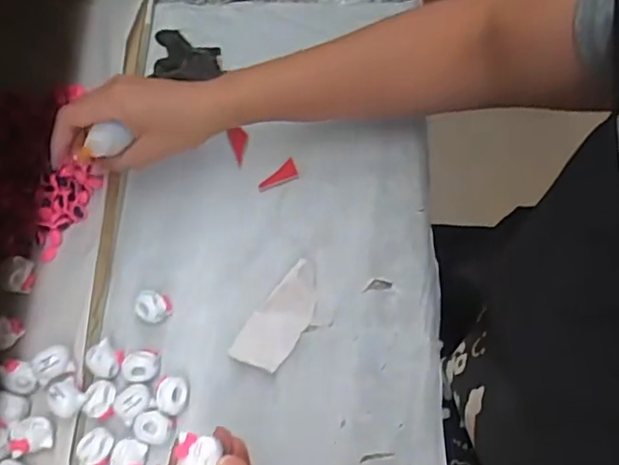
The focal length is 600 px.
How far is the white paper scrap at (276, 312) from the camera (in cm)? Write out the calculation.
Opposite edges: (311, 262), (241, 362)
Physical span ≈ 8.5 cm
Apparent span = √((311 - 241)² + (362 - 262)²) = 122 px
Distance = focal length · physical span / apparent span = 600 · 8.5 / 122 = 41.8 cm
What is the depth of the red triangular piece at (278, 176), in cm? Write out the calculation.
Opposite edges: (259, 191), (294, 161)
Physical span ≈ 3.6 cm
Apparent span = √((294 - 259)² + (191 - 161)²) = 46 px
Distance = focal length · physical span / apparent span = 600 · 3.6 / 46 = 47.0 cm
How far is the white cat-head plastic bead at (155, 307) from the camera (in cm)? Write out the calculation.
Opposite edges: (134, 307), (172, 307)
Physical span ≈ 2.7 cm
Apparent span = 172 - 134 = 38 px
Distance = focal length · physical span / apparent span = 600 · 2.7 / 38 = 42.6 cm
